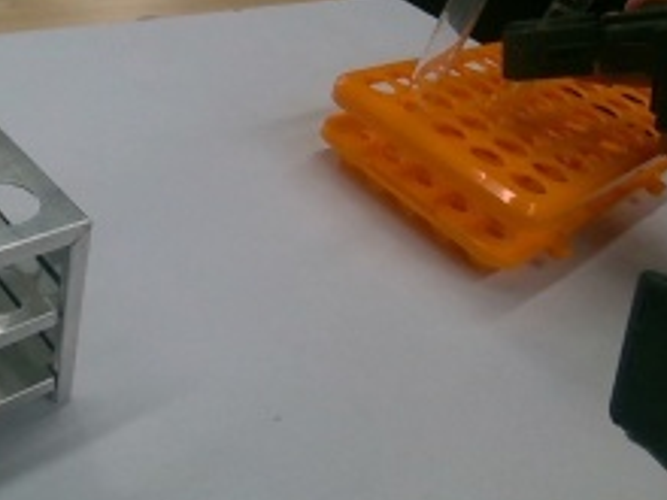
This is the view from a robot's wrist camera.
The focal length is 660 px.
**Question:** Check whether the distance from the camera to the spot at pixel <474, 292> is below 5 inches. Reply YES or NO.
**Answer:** NO

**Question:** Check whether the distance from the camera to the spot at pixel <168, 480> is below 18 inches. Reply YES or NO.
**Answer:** YES

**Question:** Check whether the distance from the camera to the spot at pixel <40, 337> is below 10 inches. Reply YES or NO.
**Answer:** YES

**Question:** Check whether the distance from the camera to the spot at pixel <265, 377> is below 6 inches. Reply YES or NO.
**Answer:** NO

